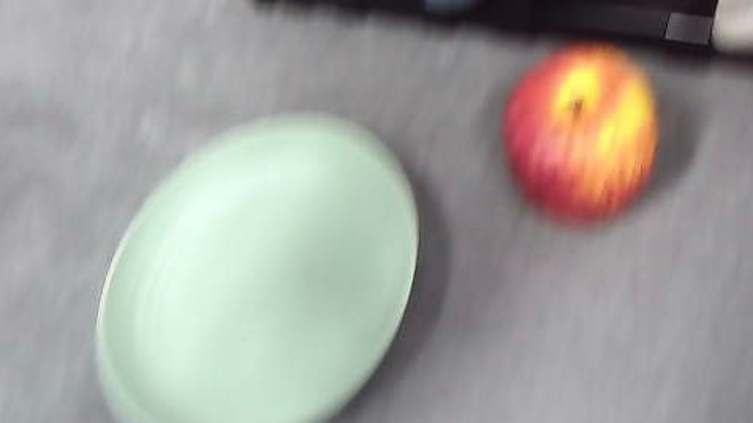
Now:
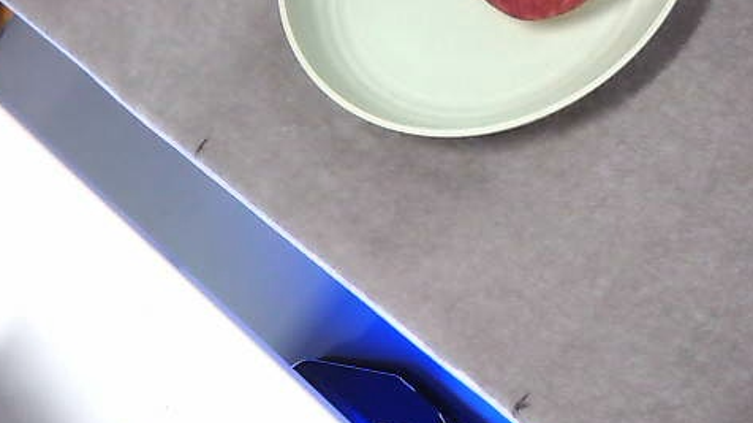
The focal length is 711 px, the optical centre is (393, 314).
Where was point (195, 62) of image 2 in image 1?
[41, 420]
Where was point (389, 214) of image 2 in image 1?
out of view
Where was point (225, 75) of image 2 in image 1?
out of view
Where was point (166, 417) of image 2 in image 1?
out of view
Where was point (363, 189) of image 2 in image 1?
out of view
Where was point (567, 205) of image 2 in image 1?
out of view
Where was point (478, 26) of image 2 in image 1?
[270, 344]
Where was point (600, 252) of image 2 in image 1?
out of view
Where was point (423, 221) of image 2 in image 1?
out of view
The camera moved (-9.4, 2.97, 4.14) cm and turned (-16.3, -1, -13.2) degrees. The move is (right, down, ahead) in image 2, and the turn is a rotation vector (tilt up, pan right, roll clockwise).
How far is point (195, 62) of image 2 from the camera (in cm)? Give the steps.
Match in image 1: (41, 420)
Lens distortion: small
With the camera's turn undone = (41, 420) rotated by (16.3, 1, 13.2) degrees = (60, 135)
Disparity in x = 60 - 195 = -135 px
Pixels from centre = 60 - 393 = -333 px
Depth = (focal length * move right - pixels from centre * move ahead) / disparity = (711 * (-9.4) - (-333) * 4.14) / (-135) = (-6683.4 - (-1378.62)) / (-135) = -5304.78 / (-135) = 39.3 cm
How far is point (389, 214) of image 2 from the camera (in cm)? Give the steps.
Match in image 1: out of view, so can't triangulate
Depth by eye ≈ 35.0 cm
